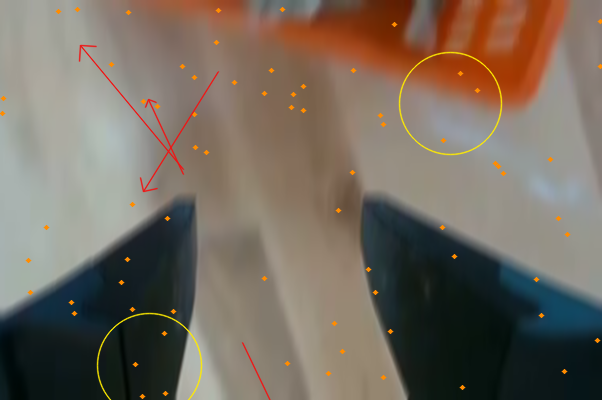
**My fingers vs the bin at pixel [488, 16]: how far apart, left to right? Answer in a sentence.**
I'd say 0.072 m to the right.

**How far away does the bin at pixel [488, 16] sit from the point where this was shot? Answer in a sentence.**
Its depth is about 0.168 m.

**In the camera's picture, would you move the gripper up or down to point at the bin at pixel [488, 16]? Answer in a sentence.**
Shift up, then it points at the bin at pixel [488, 16].

